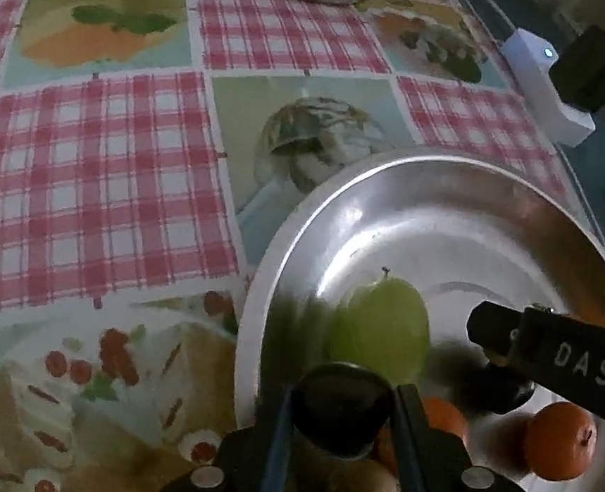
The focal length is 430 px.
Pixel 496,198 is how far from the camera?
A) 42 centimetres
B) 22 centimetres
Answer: B) 22 centimetres
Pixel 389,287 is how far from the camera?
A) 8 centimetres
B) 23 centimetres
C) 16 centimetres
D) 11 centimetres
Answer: C) 16 centimetres
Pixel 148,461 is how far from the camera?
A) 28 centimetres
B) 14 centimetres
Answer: B) 14 centimetres
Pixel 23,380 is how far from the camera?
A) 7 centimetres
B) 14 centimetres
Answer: B) 14 centimetres
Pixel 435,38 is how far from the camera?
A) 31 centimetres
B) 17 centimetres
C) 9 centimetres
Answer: A) 31 centimetres
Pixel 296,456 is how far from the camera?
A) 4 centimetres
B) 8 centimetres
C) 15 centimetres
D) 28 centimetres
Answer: C) 15 centimetres
